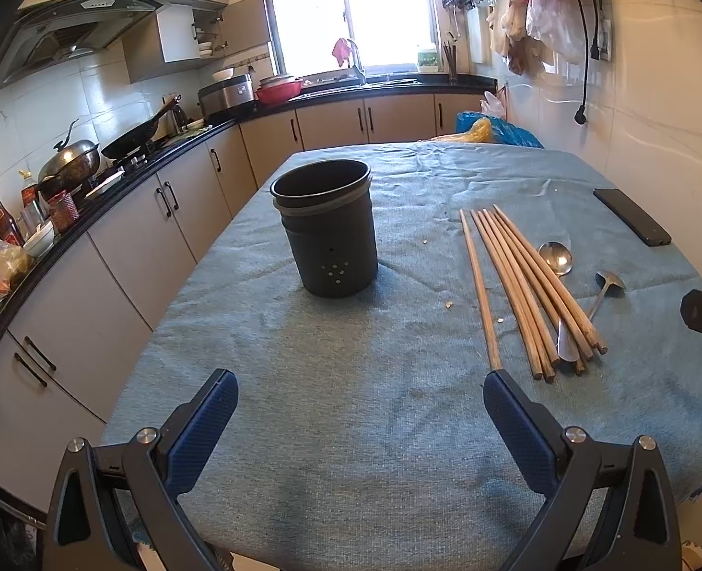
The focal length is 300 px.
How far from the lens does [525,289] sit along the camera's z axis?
230 millimetres

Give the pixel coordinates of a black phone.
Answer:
(633,222)

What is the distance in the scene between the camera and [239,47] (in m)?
1.51

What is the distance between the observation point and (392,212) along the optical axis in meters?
0.37

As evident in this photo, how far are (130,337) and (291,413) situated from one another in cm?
93.8

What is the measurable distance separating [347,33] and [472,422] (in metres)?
2.31

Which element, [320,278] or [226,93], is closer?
[320,278]

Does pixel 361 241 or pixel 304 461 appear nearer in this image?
pixel 304 461

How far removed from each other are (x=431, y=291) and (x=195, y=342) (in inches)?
8.70

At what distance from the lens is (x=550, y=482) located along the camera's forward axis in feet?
0.17

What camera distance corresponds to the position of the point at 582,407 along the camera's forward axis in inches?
5.66

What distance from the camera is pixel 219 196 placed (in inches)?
52.93

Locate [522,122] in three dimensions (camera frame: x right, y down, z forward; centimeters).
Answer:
(72.8, -70.5, 96.3)

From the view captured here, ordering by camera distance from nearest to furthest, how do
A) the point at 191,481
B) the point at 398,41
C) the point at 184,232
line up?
the point at 191,481
the point at 184,232
the point at 398,41

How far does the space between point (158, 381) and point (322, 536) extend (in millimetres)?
191

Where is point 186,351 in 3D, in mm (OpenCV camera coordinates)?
(-151, 60, 235)

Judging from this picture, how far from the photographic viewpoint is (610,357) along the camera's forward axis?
0.16 m

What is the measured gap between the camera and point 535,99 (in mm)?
790

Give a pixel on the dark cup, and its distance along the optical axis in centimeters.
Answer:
(326, 234), 22.2 centimeters
